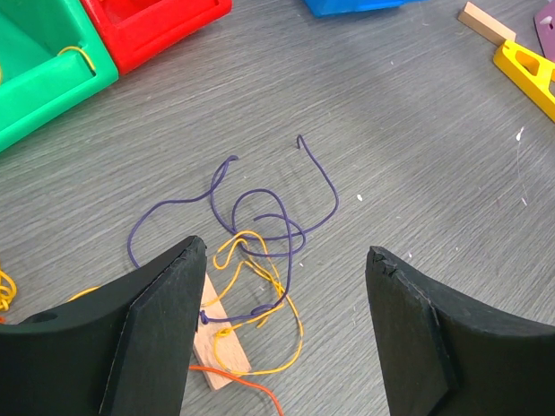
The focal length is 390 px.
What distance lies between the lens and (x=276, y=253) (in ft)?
0.911

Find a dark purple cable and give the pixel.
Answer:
[273,215]

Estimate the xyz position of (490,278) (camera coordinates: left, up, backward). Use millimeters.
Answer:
(-184, -60, -324)

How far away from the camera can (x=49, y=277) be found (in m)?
0.232

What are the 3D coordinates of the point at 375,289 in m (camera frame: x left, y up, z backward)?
(-0.034, -0.028, -0.133)

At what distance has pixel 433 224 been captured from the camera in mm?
329

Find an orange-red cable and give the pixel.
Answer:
[258, 386]

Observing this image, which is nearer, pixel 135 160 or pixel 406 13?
pixel 135 160

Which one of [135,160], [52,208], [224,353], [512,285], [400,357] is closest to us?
[400,357]

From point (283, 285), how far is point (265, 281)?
13 millimetres

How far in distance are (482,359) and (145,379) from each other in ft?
0.235

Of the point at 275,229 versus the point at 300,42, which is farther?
the point at 300,42

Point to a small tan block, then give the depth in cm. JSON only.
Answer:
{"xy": [230, 356], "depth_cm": 22.9}

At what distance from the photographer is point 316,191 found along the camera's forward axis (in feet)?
1.014

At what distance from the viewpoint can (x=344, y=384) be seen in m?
0.254

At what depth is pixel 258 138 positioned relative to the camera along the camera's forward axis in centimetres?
31.4

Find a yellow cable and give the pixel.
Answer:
(265, 276)

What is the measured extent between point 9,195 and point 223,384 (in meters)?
0.174

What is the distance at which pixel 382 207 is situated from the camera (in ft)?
1.056

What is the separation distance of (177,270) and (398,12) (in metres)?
0.443

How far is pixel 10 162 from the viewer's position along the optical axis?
25.3cm
